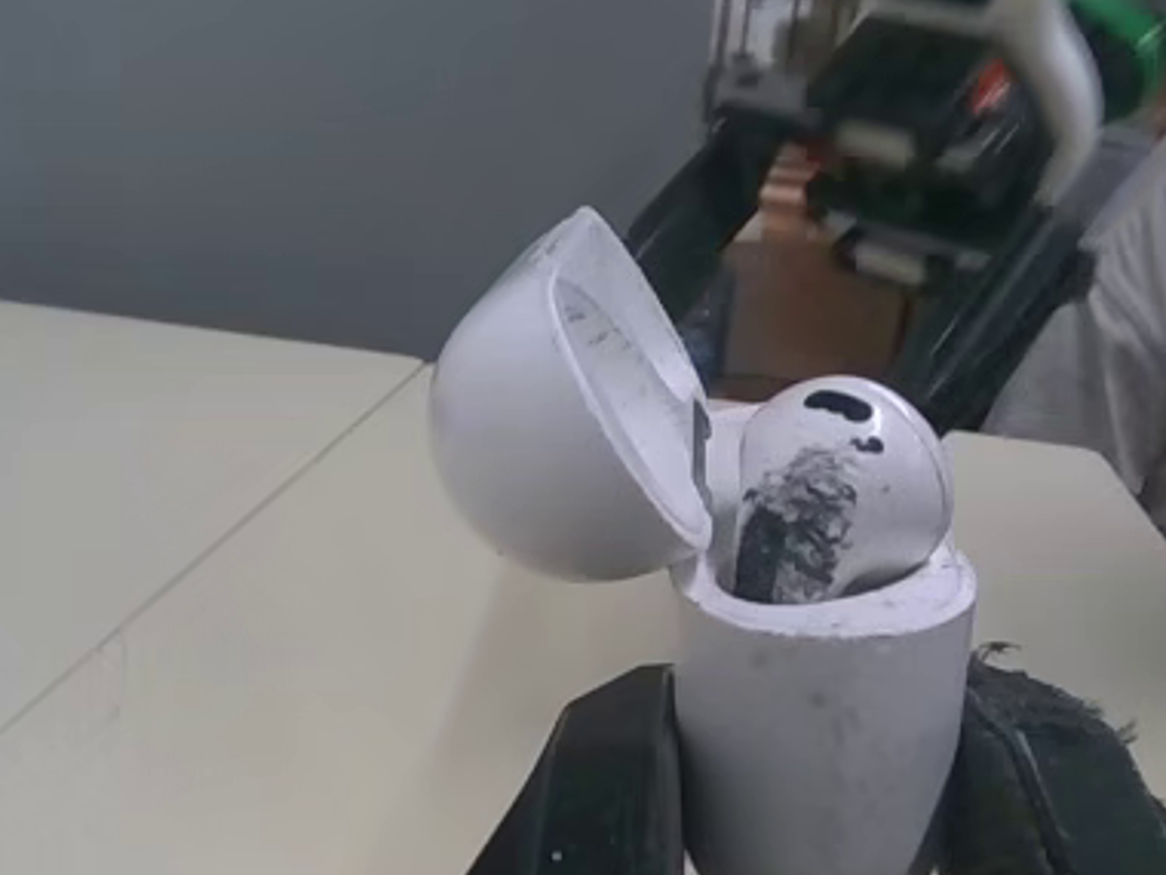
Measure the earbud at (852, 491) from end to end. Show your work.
True size ≈ 1.4 cm
Endpoints: (744, 491), (949, 491)
Apparent size = 949 − 744 = 205 px
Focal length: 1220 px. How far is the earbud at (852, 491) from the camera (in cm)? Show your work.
Distance = focal length × true size / apparent size = 1220 × 1.4 / 205 = 8.3 cm
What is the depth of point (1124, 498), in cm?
86.4
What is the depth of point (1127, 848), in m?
0.07
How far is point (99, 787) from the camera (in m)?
0.31
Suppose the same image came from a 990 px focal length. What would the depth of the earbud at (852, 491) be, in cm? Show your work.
Distance = focal length × true size / apparent size = 990 × 1.4 / 205 = 6.8 cm
